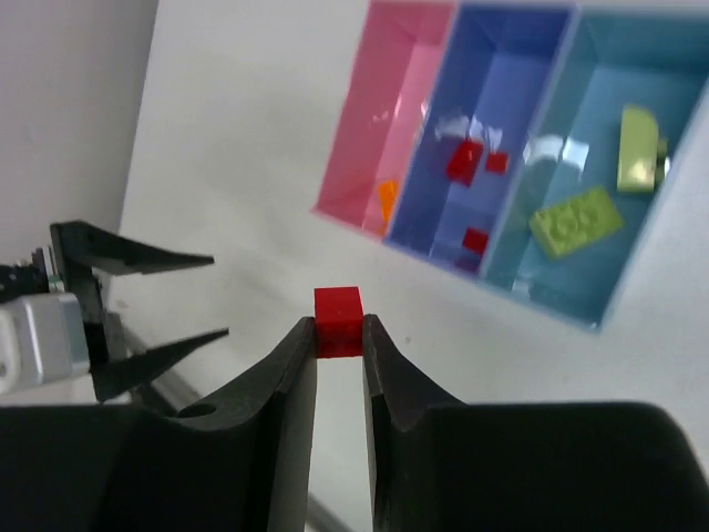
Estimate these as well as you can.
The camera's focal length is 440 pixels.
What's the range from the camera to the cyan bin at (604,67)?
around 290 millimetres
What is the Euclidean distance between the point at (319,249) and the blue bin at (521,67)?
around 240 millimetres
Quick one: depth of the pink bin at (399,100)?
around 383 millimetres
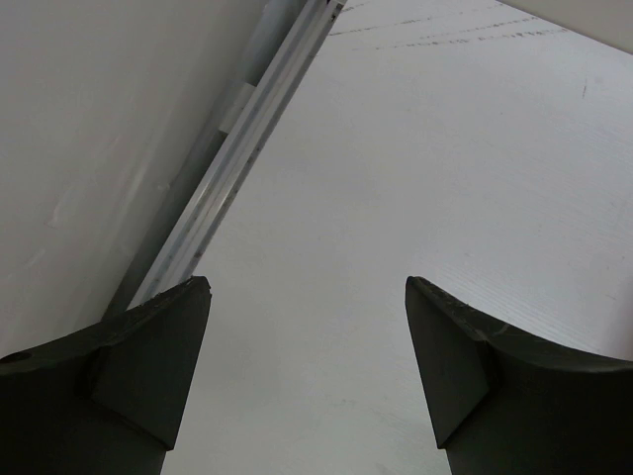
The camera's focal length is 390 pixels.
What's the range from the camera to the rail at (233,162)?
around 440 millimetres
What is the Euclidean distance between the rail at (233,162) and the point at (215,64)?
around 109 millimetres
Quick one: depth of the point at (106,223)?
around 380 millimetres
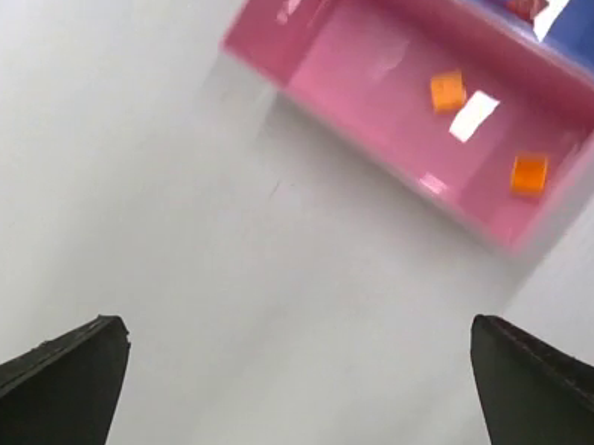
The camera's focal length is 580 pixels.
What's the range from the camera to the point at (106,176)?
around 395 millimetres
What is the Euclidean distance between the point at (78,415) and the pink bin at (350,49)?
around 261 millimetres
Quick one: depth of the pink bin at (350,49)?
around 331 millimetres
